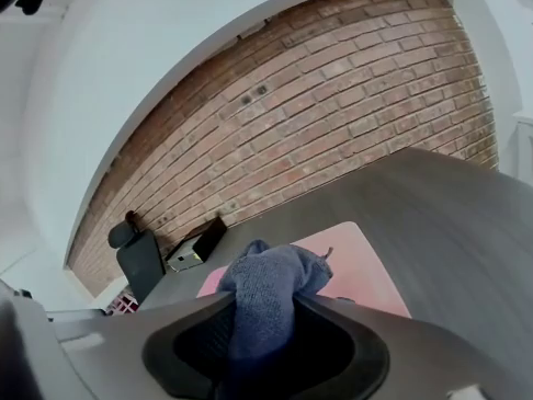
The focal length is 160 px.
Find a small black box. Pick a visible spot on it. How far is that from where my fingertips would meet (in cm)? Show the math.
Where the fingertips would meet: at (255, 287), depth: about 10.7 cm
Small black box: at (193, 251), depth: about 57.9 cm
Ahead = object depth - fingertip depth = 57.9 - 10.7 = 47.2 cm
Right of the fingertips: about -26.3 cm
Down from the fingertips: about 10.2 cm
Distance = sqrt(ahead^2 + right^2 + down^2) = sqrt(47.2^2 + (-26.3)^2 + 10.2^2) = 55.0 cm
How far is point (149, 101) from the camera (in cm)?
51.8
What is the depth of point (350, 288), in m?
0.220
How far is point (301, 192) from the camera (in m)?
0.681
